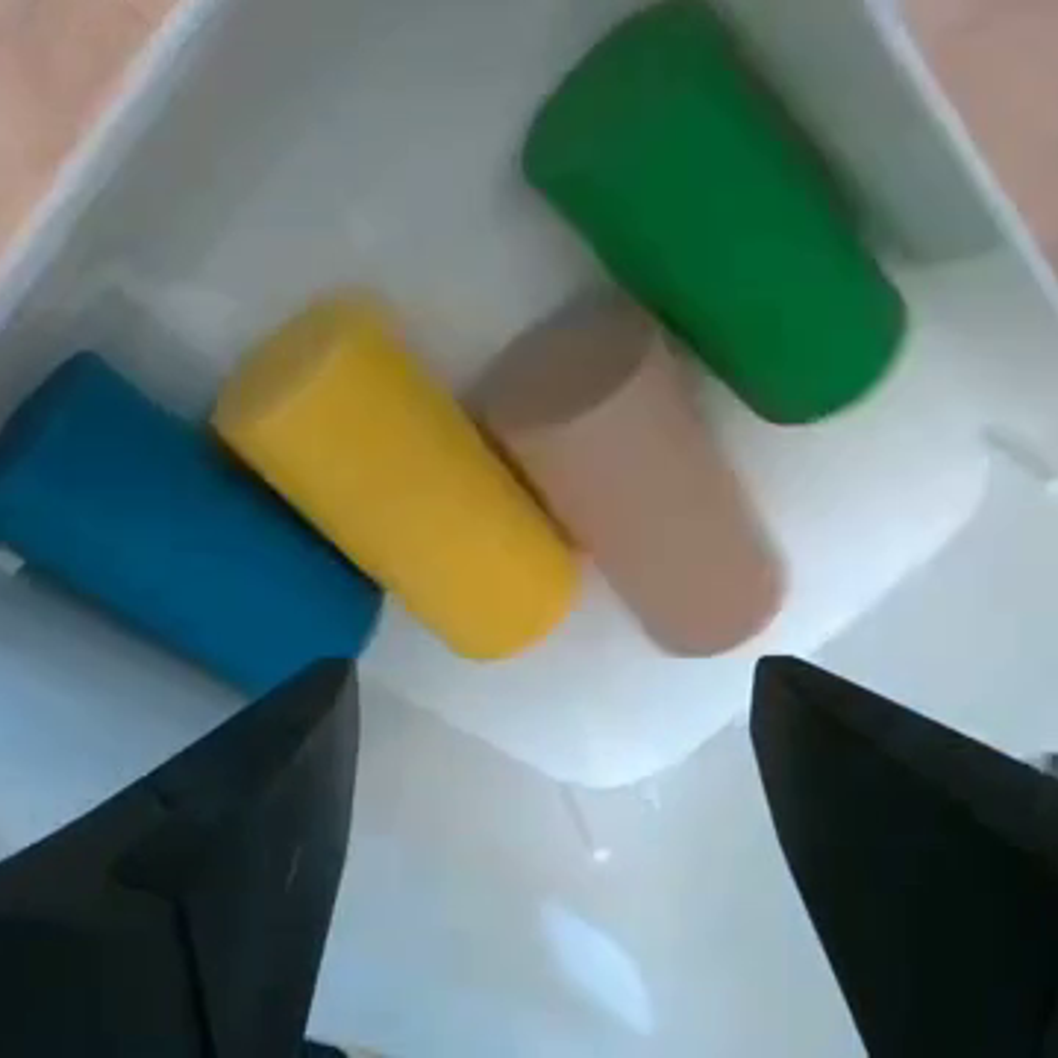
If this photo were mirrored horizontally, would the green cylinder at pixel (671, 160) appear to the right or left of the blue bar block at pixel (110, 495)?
left

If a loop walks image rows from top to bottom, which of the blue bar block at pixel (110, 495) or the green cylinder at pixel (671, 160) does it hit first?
the green cylinder

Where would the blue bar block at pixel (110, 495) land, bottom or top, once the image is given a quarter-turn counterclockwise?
bottom

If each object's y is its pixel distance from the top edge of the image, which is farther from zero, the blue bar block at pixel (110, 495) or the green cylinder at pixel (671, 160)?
the blue bar block

